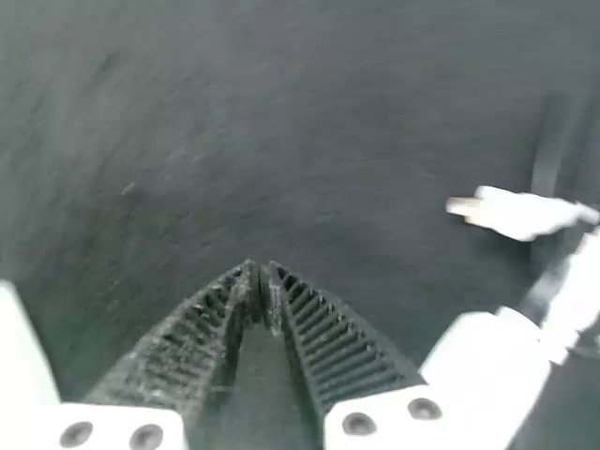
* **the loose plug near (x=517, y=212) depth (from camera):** 15.8 cm
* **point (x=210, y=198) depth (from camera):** 16.5 cm
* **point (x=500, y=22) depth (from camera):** 18.9 cm
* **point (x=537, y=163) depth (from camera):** 18.0 cm
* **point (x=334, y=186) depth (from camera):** 17.1 cm
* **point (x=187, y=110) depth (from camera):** 17.0 cm
